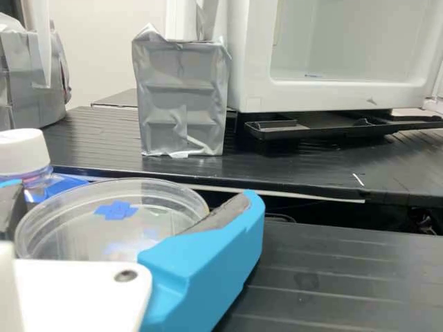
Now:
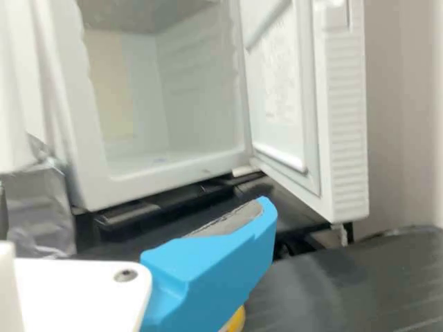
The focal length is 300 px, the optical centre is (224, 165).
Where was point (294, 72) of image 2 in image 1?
out of view
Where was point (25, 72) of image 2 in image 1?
out of view
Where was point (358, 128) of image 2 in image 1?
out of view
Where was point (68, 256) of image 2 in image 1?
[215, 156]
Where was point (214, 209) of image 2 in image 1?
[377, 150]
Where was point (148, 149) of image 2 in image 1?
[283, 66]
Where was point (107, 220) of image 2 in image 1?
[260, 127]
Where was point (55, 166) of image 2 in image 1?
[225, 47]
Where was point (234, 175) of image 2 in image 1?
[395, 116]
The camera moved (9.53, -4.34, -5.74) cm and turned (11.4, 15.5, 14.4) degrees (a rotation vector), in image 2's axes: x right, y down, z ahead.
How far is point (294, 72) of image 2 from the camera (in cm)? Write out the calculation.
Match in image 1: out of view, so can't triangulate
Estimated depth ≈ 31.5 cm
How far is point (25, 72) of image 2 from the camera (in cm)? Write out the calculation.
Match in image 1: out of view, so can't triangulate
Estimated depth ≈ 42.2 cm
